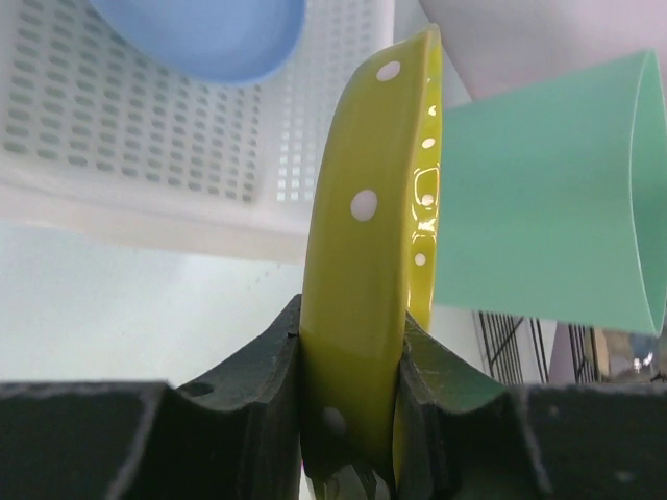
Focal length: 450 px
**Question:** What's the camera's distance to the surface at column 228, row 394?
**Answer:** 2.9 in

**Question:** For this image, determine the depth of the surface at column 196, row 301.
**Answer:** 13.6 in

**Question:** Looking at this photo, what's the depth of the surface at column 103, row 361?
**Answer:** 11.7 in

**Question:** Check whether the distance from the camera to the surface at column 36, row 130 exceeds 5 in. Yes or no?
**Answer:** yes

**Question:** Quick sanity check: the surface at column 115, row 46 more than 6.6 in out from the camera? Yes or no?
**Answer:** yes

**Question:** what depth is the surface at column 501, row 38 at
**Answer:** 22.9 in

**Question:** Is the surface at column 116, row 48 out past 6 in from the camera? Yes or no?
**Answer:** yes

